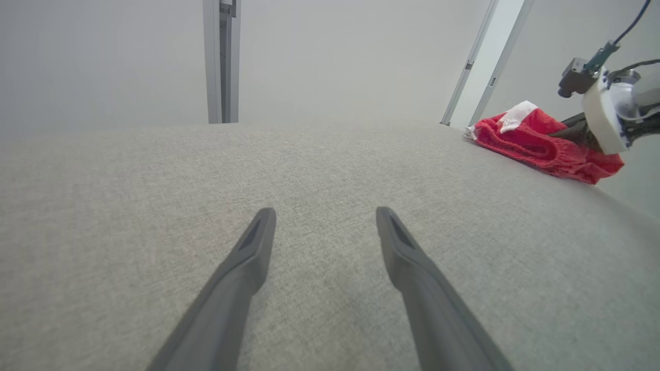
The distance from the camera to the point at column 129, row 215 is 12 cm.
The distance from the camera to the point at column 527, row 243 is 16 cm.
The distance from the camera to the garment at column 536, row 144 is 34 cm.
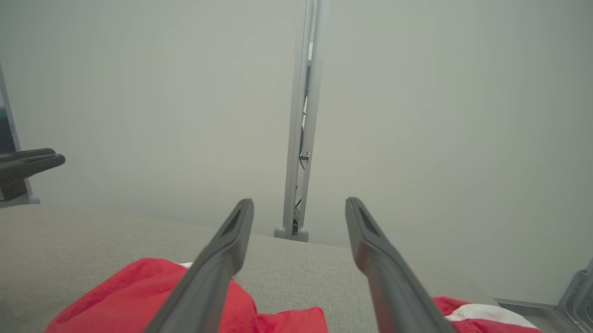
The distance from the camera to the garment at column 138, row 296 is 21 cm.
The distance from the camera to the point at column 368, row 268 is 8 cm.
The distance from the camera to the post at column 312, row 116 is 67 cm.
